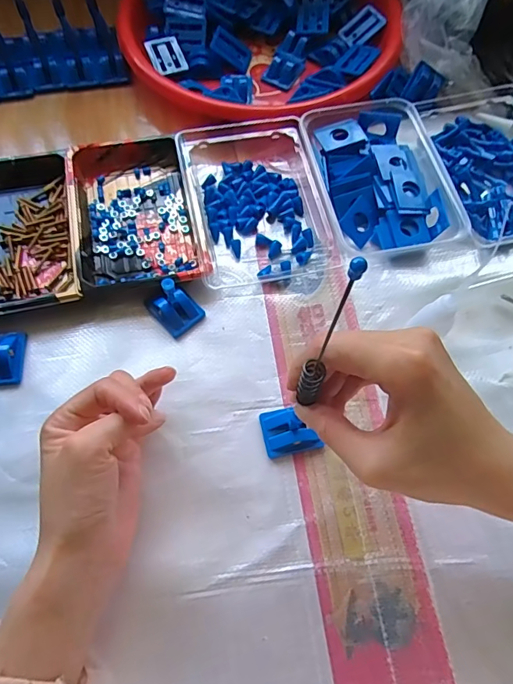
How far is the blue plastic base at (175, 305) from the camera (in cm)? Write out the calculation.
Endpoints: (160, 281), (201, 322)
Physical size ≈ 4.6 cm
Apparent size = √((201 − 160)² + (322 − 281)²) = 58 px
Focal length ≈ 460 px
Distance from the camera = focal length × physical size ÷ apparent size = 460 × 4.6 ÷ 58 = 36.5 cm
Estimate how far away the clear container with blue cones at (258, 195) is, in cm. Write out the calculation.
Endpoints: (242, 124), (277, 293)
Physical size ≈ 15.8 cm
Apparent size = √((277 − 242)² + (293 − 124)²) = 173 px
Distance from the camera = focal length × physical size ÷ apparent size = 460 × 15.8 ÷ 173 = 42.0 cm
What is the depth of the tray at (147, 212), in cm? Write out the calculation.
Endpoints: (129, 141), (145, 282)
Physical size ≈ 12.8 cm
Apparent size = √((145 − 129)² + (282 − 141)²) = 142 px
Distance from the camera = focal length × physical size ÷ apparent size = 460 × 12.8 ÷ 142 = 41.5 cm
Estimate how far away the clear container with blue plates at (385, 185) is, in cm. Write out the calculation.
Endpoints: (358, 104), (410, 251)
Physical size ≈ 14.4 cm
Apparent size = √((410 − 358)² + (251 − 104)²) = 156 px
Distance from the camera = focal length × physical size ÷ apparent size = 460 × 14.4 ÷ 156 = 42.5 cm
